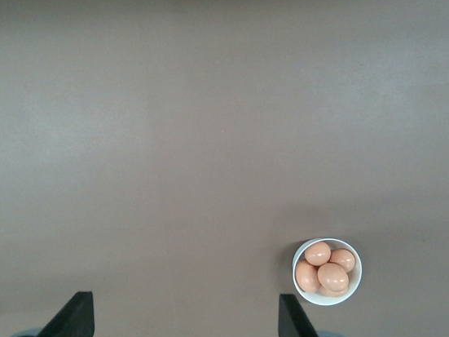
Question: Would nudging the camera rightward bring the bowl at (315, 298) closer to the middle of the view?
Answer: yes

Question: If the image is split into two equal columns numbered 0 and 1 from the left, which holds the egg at (306, 276), column 0 or column 1?
Answer: column 1

